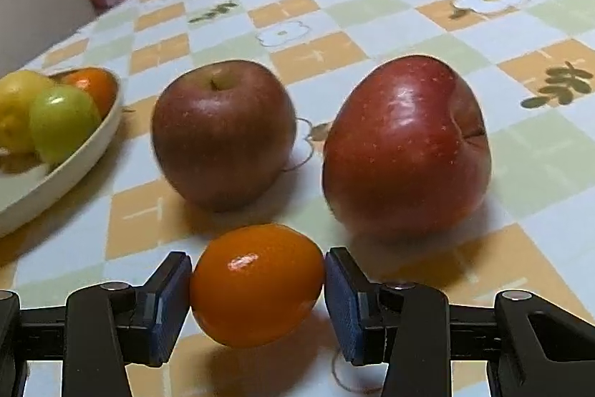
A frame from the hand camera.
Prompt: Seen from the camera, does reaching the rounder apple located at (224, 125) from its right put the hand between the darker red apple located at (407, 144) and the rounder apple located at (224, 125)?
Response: Yes

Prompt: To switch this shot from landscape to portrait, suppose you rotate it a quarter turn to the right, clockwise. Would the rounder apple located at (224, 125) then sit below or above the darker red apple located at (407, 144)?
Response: Above

